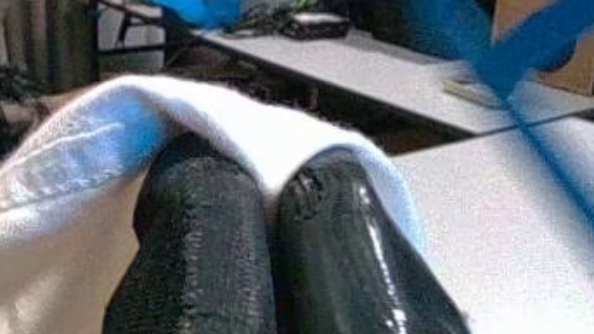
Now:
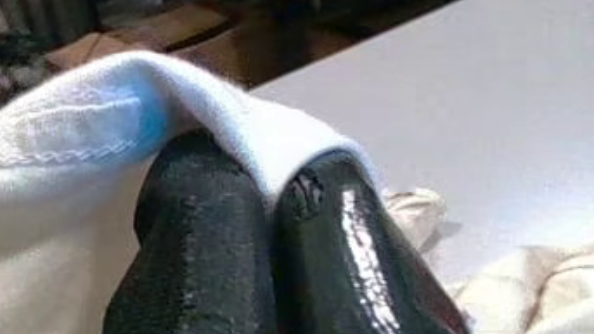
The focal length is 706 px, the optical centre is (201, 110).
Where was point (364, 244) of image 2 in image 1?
on the gripper
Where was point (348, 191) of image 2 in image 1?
on the gripper
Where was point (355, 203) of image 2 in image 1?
on the gripper
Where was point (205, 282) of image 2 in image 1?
on the gripper
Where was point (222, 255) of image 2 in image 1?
on the gripper
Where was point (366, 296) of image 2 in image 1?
on the gripper
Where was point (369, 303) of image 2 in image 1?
on the gripper
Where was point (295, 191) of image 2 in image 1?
on the gripper
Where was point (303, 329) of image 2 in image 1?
on the gripper
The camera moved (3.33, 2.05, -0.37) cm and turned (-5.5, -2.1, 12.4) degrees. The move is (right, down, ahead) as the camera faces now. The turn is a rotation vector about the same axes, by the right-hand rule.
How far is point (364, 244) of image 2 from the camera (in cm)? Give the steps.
Same point in image 1: it moves with the camera, so can't triangulate
Depth ≈ 6.7 cm
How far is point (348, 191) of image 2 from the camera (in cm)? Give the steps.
Same point in image 1: it moves with the camera, so can't triangulate
Depth ≈ 7.4 cm
